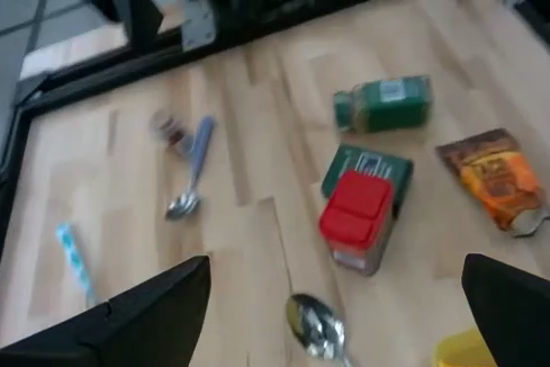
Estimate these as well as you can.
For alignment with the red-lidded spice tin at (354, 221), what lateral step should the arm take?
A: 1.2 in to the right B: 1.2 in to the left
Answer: A
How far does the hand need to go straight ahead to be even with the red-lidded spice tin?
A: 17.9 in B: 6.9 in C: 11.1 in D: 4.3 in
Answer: B
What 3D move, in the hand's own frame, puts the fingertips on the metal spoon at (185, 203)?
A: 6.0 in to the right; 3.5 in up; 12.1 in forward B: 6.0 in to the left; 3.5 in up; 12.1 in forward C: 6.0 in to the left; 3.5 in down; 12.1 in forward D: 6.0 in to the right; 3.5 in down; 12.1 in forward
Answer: C
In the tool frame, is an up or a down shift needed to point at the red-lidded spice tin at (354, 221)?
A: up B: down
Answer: B
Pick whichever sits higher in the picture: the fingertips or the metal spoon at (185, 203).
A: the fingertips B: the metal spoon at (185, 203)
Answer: B
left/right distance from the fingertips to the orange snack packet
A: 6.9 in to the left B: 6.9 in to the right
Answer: B
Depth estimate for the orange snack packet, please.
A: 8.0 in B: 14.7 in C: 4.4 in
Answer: B
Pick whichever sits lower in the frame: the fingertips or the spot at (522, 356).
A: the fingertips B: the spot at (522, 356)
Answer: B
